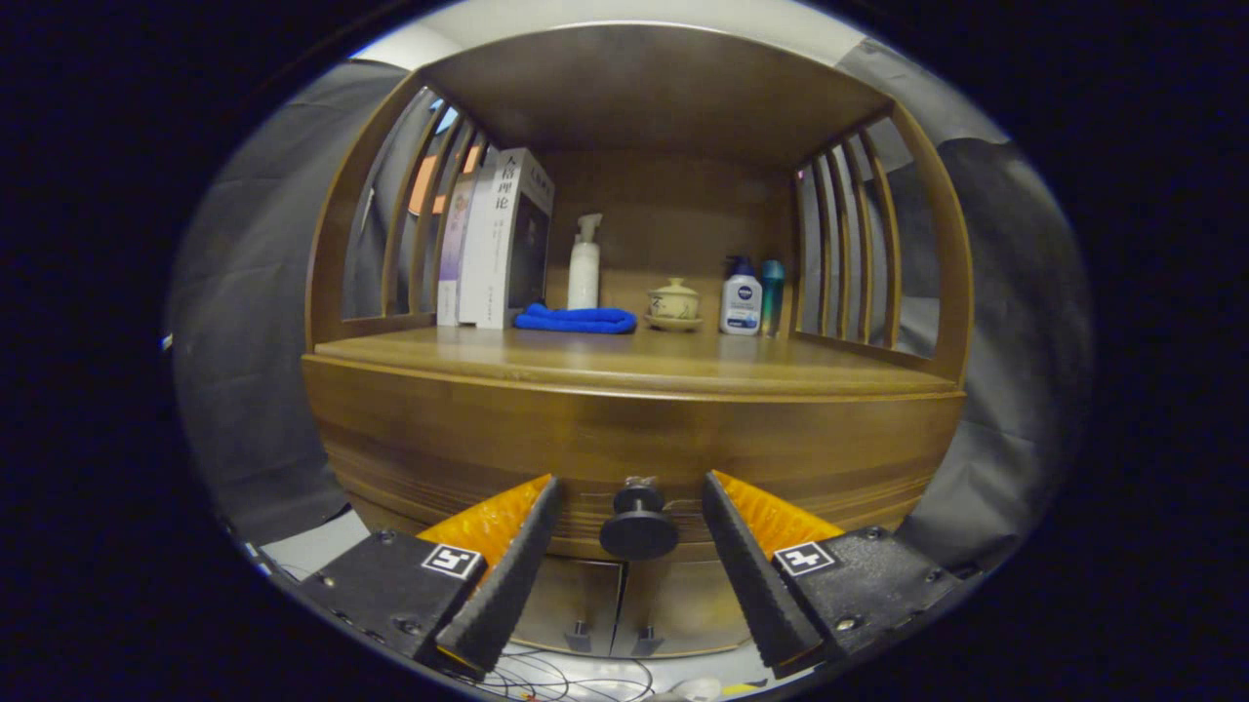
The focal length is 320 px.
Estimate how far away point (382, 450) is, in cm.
15.1
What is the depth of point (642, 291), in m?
0.485
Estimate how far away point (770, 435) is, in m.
0.146
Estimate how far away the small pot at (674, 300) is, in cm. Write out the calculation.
True size ≈ 6.6 cm
Edges: (650, 298), (699, 298)
Size in the image = 699 - 650 = 49 px
Depth = focal length × true size / size in the image = 320 × 6.6 / 49 = 43.1 cm
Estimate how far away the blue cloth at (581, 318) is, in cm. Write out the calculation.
True size ≈ 13.6 cm
Edges: (518, 315), (635, 322)
Size in the image = √((635 - 518)² + (322 - 315)²) = 117 px
Depth = focal length × true size / size in the image = 320 × 13.6 / 117 = 37.2 cm
